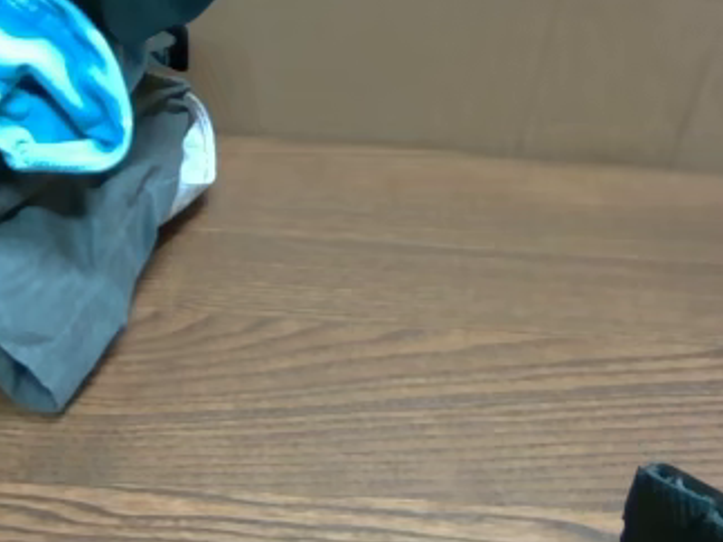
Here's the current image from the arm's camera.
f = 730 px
How far does pixel 124,258 lie from the point of view of this shot?
35.7 cm
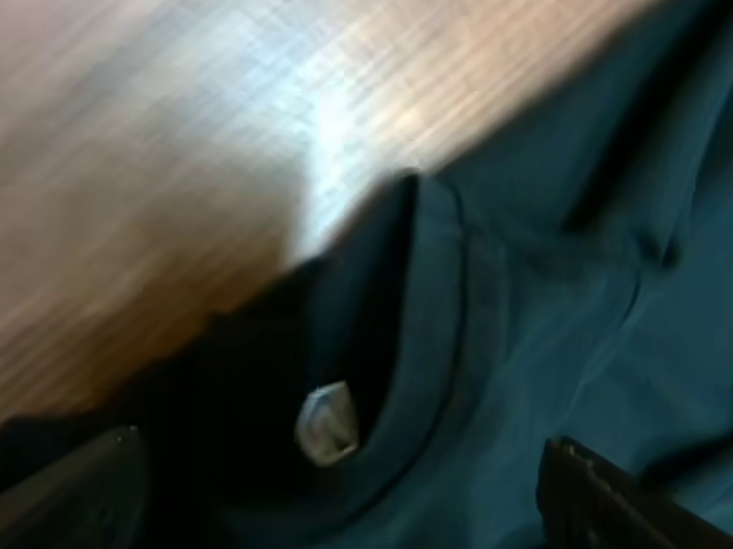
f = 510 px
How far does pixel 716,132 lie from the point of view of this shot?
18.1 cm
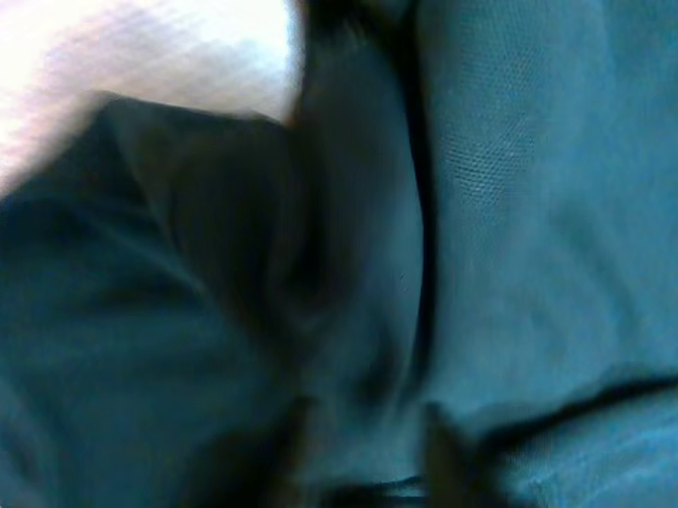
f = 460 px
How far does pixel 473,203 lie from the point of view of this shot?
13.7 cm
